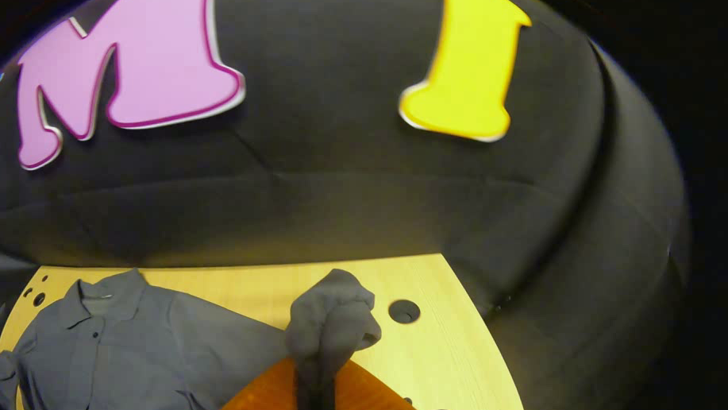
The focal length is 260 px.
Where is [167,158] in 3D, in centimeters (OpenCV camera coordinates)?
(-21.5, -7.1, 22.4)

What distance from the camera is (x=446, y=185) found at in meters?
0.379

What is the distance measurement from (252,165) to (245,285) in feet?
0.828

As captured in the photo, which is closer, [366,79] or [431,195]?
[366,79]

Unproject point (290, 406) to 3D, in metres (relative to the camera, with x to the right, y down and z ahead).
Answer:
(-0.024, 0.088, 0.067)

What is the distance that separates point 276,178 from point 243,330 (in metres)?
0.254

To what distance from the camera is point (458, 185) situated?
385 millimetres

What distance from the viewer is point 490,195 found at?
0.418 m

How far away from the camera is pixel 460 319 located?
373 mm

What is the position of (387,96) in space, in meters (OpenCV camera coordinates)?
(0.031, -0.135, 0.259)

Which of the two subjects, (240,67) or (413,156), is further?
(413,156)

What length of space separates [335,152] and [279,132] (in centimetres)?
7.1

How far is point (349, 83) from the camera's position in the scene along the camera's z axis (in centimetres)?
23.9

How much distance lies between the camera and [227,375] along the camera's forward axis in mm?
225

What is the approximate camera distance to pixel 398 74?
0.244 m

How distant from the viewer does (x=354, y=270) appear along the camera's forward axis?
1.488 ft

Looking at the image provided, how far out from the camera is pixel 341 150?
29.4 centimetres

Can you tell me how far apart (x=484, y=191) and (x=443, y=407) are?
14.77 inches

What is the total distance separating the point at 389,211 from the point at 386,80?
0.716ft

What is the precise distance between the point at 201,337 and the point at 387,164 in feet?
1.265
